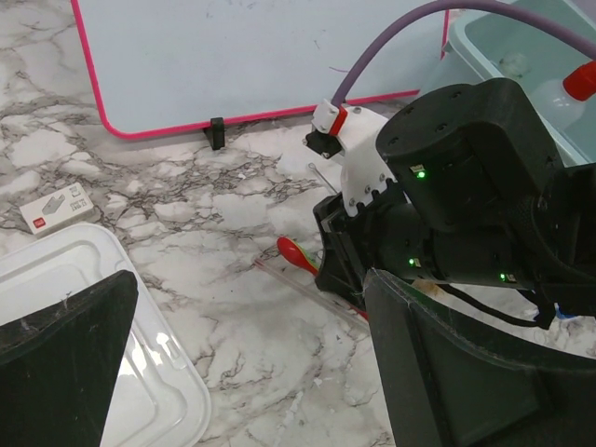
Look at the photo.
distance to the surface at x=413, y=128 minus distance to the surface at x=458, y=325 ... 4.8 inches.
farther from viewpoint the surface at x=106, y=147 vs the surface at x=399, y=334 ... The surface at x=106, y=147.
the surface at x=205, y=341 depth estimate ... 14.0 inches.
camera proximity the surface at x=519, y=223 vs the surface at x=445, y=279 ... The surface at x=519, y=223.
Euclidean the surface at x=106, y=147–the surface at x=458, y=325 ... 15.7 inches.
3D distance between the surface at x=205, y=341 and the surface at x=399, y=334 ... 10.9 inches.
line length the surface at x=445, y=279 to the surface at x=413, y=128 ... 4.2 inches.
